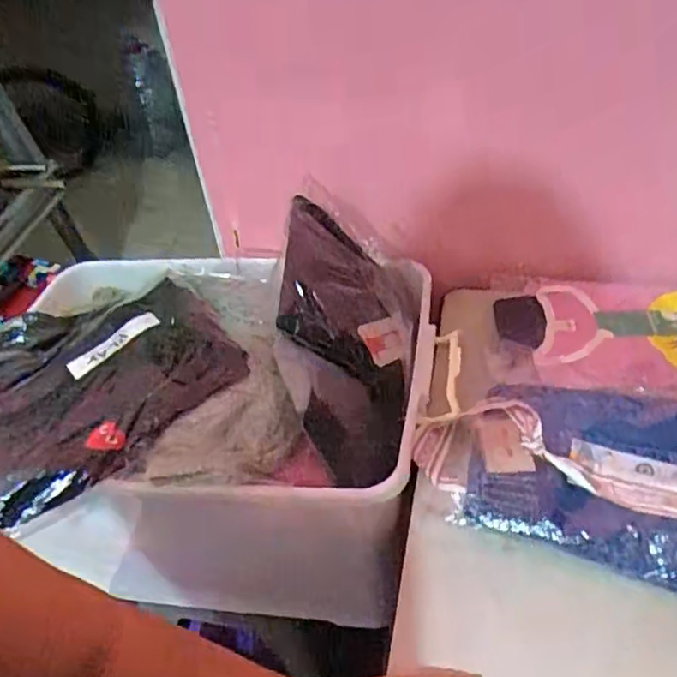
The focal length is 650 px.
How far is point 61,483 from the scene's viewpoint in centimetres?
60.4

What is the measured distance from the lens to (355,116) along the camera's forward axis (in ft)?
1.632

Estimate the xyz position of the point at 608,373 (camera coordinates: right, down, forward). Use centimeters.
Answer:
(28.2, 3.6, 68.3)

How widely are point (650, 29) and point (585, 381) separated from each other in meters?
0.333

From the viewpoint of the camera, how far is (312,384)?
613 mm

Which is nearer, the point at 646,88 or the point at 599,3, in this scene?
the point at 599,3

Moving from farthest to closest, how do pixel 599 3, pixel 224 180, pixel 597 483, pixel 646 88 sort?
pixel 224 180 → pixel 646 88 → pixel 597 483 → pixel 599 3

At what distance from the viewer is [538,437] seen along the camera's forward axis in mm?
599

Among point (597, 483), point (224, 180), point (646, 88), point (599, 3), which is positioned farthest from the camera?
point (224, 180)

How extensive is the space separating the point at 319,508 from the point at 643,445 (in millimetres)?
303

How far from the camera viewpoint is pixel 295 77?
0.431 m

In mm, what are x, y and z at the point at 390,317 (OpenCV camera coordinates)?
(59, -24, 741)

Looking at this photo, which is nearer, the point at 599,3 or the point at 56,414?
the point at 599,3

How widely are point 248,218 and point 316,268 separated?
0.630 feet

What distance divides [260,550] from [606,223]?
2.061 feet

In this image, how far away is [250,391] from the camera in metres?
0.662

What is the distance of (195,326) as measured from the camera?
0.730 metres

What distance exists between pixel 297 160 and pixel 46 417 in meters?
0.363

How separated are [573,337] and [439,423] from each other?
18.7 centimetres

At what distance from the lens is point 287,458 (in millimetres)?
646

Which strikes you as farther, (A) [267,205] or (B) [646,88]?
(A) [267,205]

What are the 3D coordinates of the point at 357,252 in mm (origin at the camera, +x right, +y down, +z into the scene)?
(23, -103, 777)

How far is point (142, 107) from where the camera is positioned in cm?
236.2
